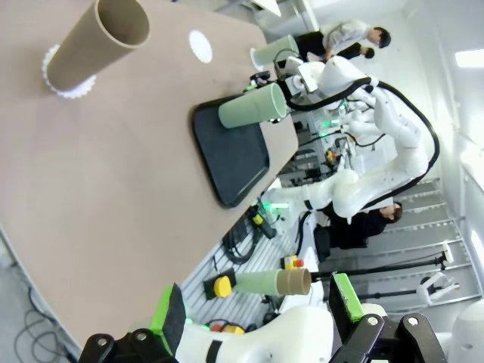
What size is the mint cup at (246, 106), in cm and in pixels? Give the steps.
Real size ≈ 17.5 cm
Edges: (218, 113), (284, 98)
Apparent size = √((284 − 218)² + (113 − 98)²) = 68 px
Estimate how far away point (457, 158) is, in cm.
340.5
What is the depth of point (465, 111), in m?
2.812
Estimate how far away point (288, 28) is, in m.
4.005
